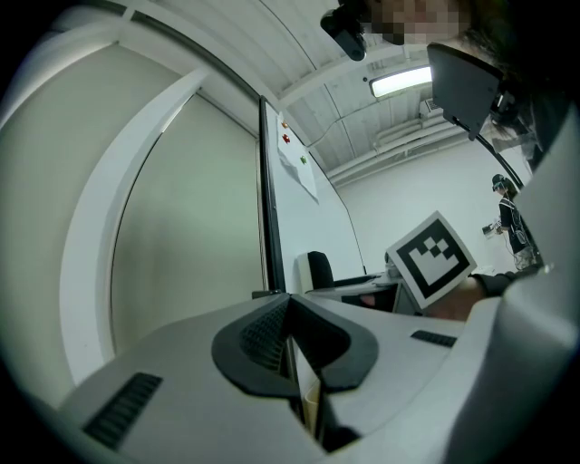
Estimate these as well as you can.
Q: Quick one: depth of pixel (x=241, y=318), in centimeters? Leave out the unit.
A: 6.8
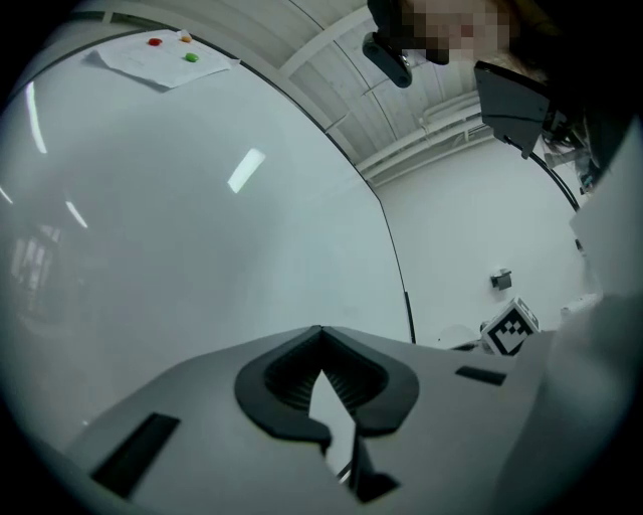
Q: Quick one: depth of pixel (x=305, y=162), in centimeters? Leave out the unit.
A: 30.0
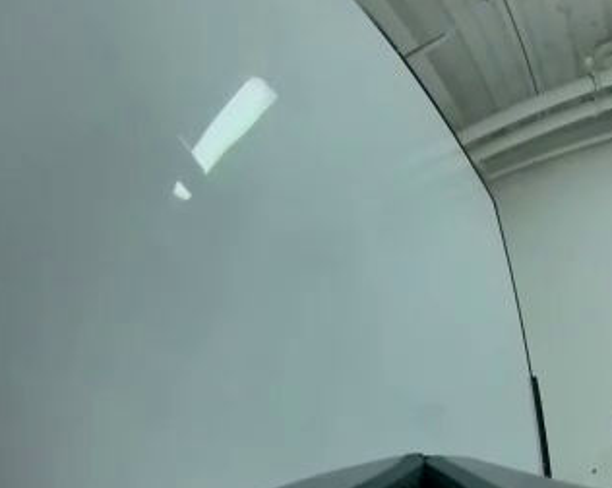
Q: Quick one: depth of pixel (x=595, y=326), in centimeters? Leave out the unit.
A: 96.2
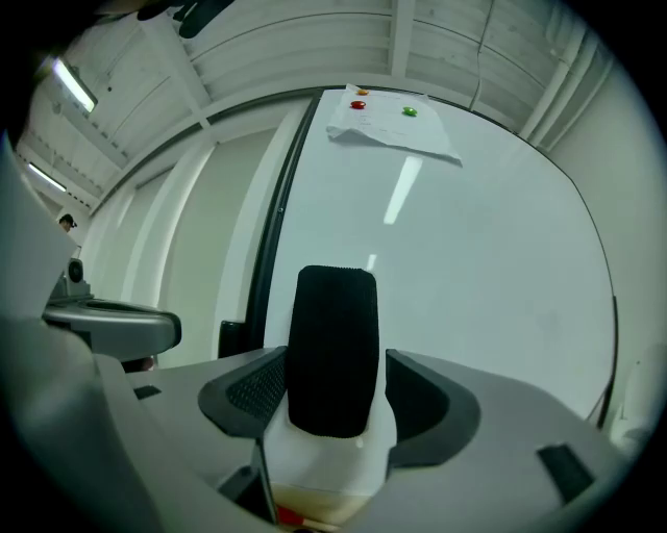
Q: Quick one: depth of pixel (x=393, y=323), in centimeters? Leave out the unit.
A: 11.7
